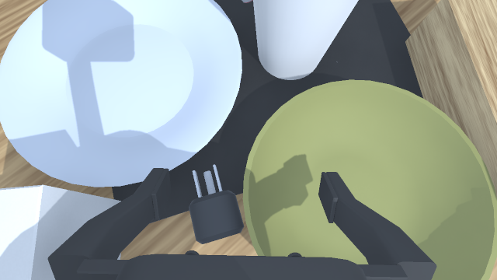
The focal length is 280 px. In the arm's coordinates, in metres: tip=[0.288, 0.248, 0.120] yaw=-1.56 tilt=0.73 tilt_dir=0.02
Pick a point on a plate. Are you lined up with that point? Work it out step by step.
Plate: pixel (118, 87)
Where the gripper would land, going straight down: (245, 187)
Offset right in the picture ≈ -0.096 m
Offset up in the picture ≈ 0.071 m
Picture right, in the arm's axes = (cos(yaw), sin(yaw)) = (cos(-1.56), sin(-1.56)) = (0.011, -1.000)
Picture up, in the arm's axes = (-sin(yaw), cos(yaw)) = (1.000, 0.011)
Move = offset right · picture right + offset up · picture up = -0.096 · (0.011, -1.000) + 0.071 · (1.000, 0.011) = (0.070, 0.097) m
Goal = tip + move = (0.288, 0.248) + (0.070, 0.097) = (0.358, 0.345) m
Length of the move = √(0.070² + 0.097²) = 0.120 m
Lined up (within 0.02 m)? 0.120 ≥ 0.02, so no
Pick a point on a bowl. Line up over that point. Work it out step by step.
Bowl: pixel (381, 170)
Where the gripper would land, going straight down: (245, 187)
Offset right in the picture ≈ 0.091 m
Offset up in the picture ≈ 0.012 m
Picture right, in the arm's axes = (cos(yaw), sin(yaw)) = (cos(-1.56), sin(-1.56)) = (0.011, -1.000)
Picture up, in the arm's axes = (-sin(yaw), cos(yaw)) = (1.000, 0.011)
Move = offset right · picture right + offset up · picture up = 0.091 · (0.011, -1.000) + 0.012 · (1.000, 0.011) = (0.013, -0.091) m
Goal = tip + move = (0.288, 0.248) + (0.013, -0.091) = (0.301, 0.157) m
Length of the move = √(0.013² + (-0.091)²) = 0.092 m
Lined up already (within 0.02 m)? 0.092 ≥ 0.02, so no
